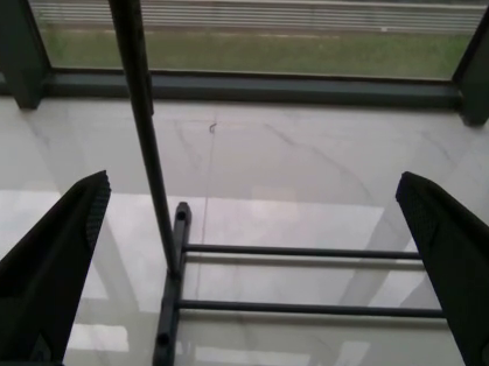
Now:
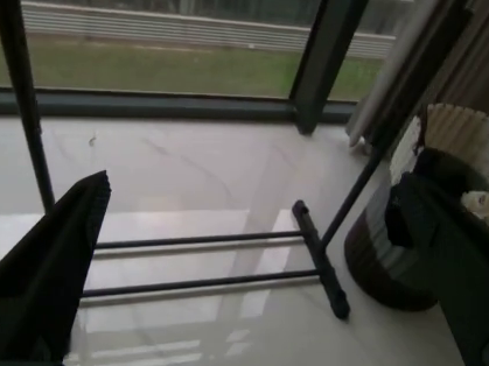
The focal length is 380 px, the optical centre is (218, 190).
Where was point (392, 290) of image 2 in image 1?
out of view
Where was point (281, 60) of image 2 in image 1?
[447, 29]
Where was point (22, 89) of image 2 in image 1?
[126, 55]
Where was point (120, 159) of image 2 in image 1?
[241, 147]
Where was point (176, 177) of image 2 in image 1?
[304, 172]
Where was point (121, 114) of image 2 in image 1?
[245, 98]
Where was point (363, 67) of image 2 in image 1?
out of view
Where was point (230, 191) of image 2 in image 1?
[369, 193]
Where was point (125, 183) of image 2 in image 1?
[245, 176]
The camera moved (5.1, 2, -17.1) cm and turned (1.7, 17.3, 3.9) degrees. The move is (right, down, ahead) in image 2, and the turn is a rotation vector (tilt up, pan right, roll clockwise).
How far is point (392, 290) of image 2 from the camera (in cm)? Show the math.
Same point in image 1: out of view, so can't triangulate
Depth ~ 101.4 cm
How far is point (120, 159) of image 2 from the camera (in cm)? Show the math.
Same point in image 1: (241, 147)
Lens distortion: small
Without the rotation = (241, 147) rotated by (-1.7, -17.3, -3.9) degrees = (122, 160)
Disparity in x = 122 - 120 = 2 px, too small to triangulate
Depth ~ 132.5 cm
